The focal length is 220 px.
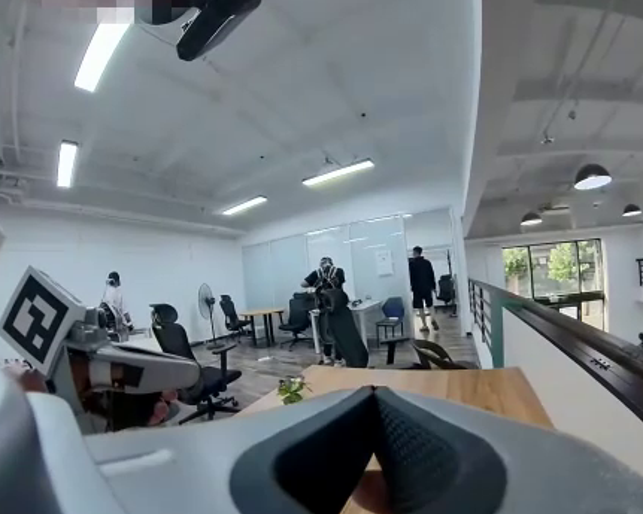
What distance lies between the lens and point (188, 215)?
15.753 ft

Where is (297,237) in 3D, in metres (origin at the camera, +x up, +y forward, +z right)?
(0.437, 5.167, -0.539)

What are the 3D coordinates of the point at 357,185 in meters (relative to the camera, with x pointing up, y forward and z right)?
(1.454, 4.441, 0.686)

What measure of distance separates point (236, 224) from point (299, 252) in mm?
1955

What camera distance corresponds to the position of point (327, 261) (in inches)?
130.17

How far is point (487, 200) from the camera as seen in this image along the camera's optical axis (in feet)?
15.522

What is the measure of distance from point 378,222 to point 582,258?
16.762 feet

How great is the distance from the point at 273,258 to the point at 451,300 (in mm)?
4577

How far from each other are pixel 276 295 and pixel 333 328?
13.434 ft

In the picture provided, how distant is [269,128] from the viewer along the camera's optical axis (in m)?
3.432

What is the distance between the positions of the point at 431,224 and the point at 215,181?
4.762 m

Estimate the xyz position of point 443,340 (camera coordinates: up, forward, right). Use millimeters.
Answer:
(-1375, 3156, 1965)

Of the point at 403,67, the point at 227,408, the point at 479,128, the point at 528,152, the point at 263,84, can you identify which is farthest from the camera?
the point at 528,152

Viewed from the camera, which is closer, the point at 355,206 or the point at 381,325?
the point at 381,325

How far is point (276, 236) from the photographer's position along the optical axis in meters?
5.472

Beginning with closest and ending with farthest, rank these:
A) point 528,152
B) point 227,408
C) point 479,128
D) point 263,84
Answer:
point 479,128 → point 227,408 → point 263,84 → point 528,152

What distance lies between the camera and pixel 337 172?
3.308 m

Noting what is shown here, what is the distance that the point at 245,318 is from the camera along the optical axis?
17.145 feet

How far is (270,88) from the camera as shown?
8.676 ft

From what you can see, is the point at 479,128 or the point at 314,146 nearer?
the point at 479,128

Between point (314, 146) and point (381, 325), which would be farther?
point (314, 146)

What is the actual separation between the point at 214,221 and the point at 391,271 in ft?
13.817

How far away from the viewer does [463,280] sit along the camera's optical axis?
3.253 m
